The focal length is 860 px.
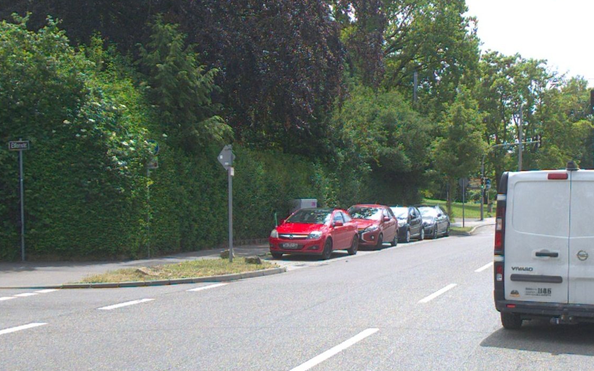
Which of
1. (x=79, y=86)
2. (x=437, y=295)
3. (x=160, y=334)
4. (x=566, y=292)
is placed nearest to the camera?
(x=566, y=292)

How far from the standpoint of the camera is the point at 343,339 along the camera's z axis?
964 centimetres

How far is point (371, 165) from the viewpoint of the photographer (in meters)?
45.8

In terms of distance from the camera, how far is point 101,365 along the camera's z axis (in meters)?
8.50

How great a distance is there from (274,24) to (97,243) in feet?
37.3

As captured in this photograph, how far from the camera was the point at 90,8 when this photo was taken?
2674 cm

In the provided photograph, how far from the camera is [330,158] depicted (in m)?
39.1

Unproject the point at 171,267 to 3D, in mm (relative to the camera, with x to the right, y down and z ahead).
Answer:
(-2910, 1820, 20264)

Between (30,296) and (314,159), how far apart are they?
77.0ft

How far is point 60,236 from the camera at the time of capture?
21852 millimetres

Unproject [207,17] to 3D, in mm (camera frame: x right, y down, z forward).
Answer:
(-2790, -5032, 27444)

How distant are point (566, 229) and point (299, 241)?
14979 millimetres

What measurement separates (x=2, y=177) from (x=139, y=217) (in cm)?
347

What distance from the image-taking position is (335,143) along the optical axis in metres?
39.3

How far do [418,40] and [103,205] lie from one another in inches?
1386

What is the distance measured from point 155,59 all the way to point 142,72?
5.48 metres

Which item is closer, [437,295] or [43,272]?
[437,295]

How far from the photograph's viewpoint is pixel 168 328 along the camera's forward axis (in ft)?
36.5

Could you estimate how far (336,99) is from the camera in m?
38.4

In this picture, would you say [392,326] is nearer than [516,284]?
No

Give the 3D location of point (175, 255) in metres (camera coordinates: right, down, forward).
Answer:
(-3.44, 1.91, 24.74)

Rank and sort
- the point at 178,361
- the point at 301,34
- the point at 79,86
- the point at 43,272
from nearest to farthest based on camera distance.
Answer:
the point at 178,361
the point at 43,272
the point at 79,86
the point at 301,34

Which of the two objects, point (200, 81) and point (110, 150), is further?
point (200, 81)
